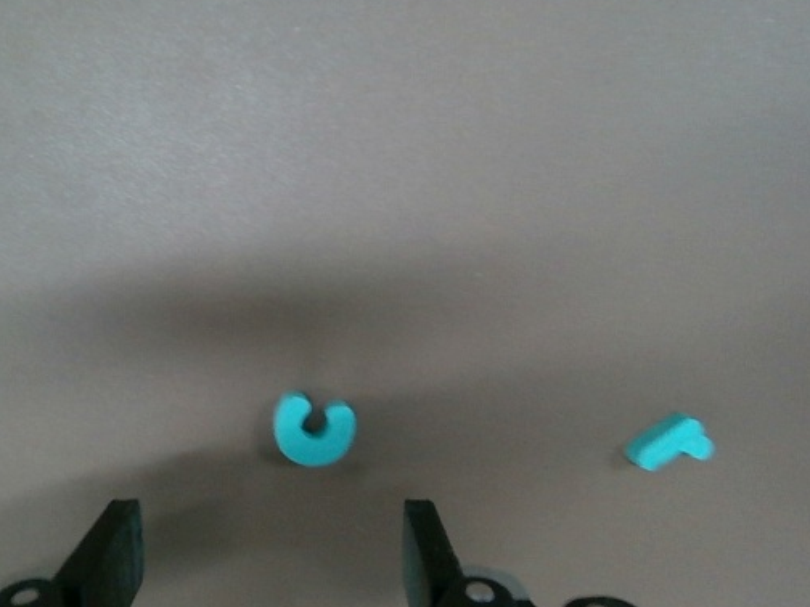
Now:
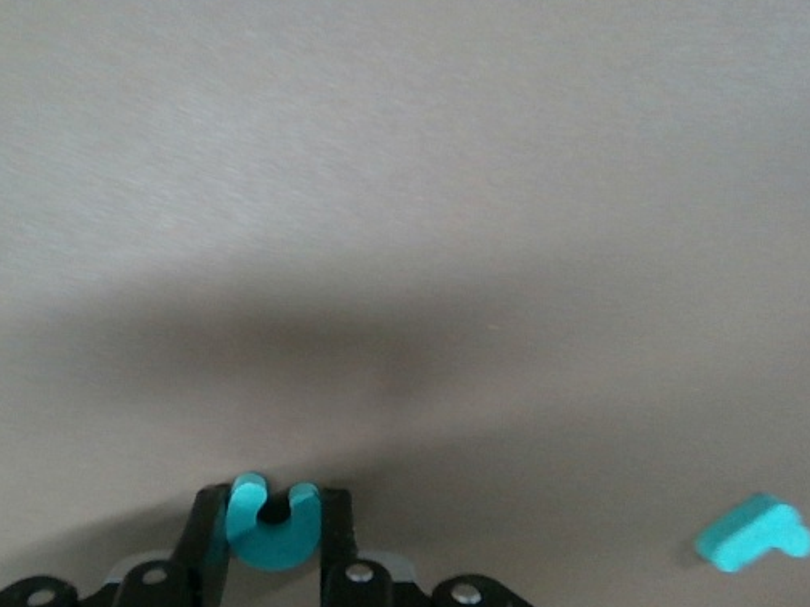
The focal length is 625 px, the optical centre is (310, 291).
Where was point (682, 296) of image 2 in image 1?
[619, 256]
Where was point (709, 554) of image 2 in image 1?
[635, 458]
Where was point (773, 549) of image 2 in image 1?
[683, 454]
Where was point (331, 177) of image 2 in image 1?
[347, 158]
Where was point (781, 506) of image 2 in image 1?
[690, 421]
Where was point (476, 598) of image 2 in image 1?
on the gripper
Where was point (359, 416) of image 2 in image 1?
[367, 350]
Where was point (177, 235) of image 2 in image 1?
[224, 203]
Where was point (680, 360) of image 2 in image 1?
[617, 307]
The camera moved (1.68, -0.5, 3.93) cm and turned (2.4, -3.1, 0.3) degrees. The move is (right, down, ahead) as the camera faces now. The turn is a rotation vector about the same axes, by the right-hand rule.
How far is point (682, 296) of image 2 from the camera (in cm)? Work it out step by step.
In image 1: (619, 256)
Lens distortion: small
Corrected for the turn = (619, 256) rotated by (-2.4, 3.1, -0.3) degrees = (662, 280)
Shift in x = 662 - 682 = -20 px
Pixels from centre = 662 - 310 = 352 px
Depth = (focal length · move right - pixels from centre · move ahead) / shift = (625 · 1.68 - 352 · 3.93) / (-20) = (1050 - 1383.36) / (-20) = -333.36 / (-20) = 16.7 cm
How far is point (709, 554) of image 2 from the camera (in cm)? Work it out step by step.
In image 1: (635, 458)
Lens distortion: small
Corrected for the turn = (635, 458) rotated by (-2.4, 3.1, -0.3) degrees = (685, 490)
Shift in y = 490 - 554 = -64 px
Pixels from centre = 490 - 291 = 199 px
Depth = (focal length · move down - pixels from centre · move ahead) / shift = (625 · (-0.5) - 199 · 3.93) / (-64) = (-312.5 - 782.07) / (-64) = -1094.57 / (-64) = 17.1 cm
